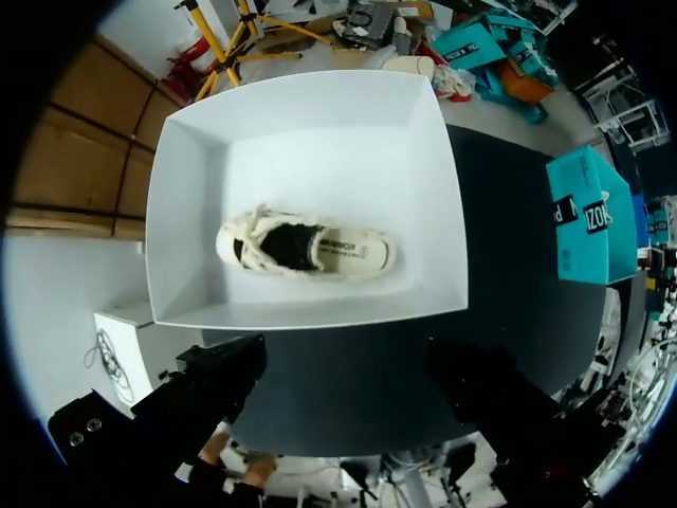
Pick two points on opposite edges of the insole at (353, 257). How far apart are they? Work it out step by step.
Physical size ≈ 6.3 cm
Endpoints: (353, 230), (353, 274)
Size in the image = 274 - 230 = 44 px
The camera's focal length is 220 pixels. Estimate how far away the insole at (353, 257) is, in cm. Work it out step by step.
Distance from the camera = focal length × physical size / size in the image = 220 × 6.3 / 44 = 31.5 cm
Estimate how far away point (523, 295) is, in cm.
34.7
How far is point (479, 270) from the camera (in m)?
0.346
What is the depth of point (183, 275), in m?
0.279
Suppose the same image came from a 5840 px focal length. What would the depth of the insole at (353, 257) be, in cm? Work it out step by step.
Distance from the camera = focal length × physical size / size in the image = 5840 × 6.3 / 44 = 836.2 cm
